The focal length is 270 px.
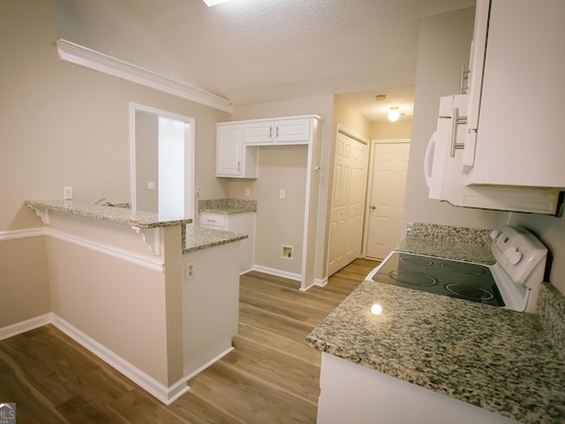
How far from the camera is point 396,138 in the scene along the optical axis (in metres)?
4.77

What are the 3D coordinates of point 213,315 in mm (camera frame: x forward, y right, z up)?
(1995, -508, -761)

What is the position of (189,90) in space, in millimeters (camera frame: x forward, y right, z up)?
(3407, -1185, 1528)

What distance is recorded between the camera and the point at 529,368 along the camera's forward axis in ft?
2.28

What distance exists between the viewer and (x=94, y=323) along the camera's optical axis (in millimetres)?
2011

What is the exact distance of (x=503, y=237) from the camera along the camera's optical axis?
4.48 feet

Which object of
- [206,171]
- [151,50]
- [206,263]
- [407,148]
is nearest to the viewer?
[206,263]

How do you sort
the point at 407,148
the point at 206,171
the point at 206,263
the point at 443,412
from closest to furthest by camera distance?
the point at 443,412, the point at 206,263, the point at 206,171, the point at 407,148

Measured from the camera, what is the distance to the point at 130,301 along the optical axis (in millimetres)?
1734

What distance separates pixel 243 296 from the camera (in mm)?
3200

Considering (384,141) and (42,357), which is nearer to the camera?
(42,357)

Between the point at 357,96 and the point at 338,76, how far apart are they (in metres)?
0.60

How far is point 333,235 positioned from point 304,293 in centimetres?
97

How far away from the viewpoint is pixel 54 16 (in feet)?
7.30

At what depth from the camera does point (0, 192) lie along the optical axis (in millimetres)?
2051

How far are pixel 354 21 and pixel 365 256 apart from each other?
155 inches

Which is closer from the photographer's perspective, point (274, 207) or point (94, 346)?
point (94, 346)

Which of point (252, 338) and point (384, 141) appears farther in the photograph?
point (384, 141)

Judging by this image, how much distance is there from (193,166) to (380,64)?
2.49 meters

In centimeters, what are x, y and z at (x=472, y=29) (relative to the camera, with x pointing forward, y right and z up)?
(190, 127, 122)

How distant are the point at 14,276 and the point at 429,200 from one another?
11.2 ft

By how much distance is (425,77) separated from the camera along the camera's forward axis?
6.82 ft

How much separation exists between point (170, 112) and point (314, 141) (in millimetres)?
1775
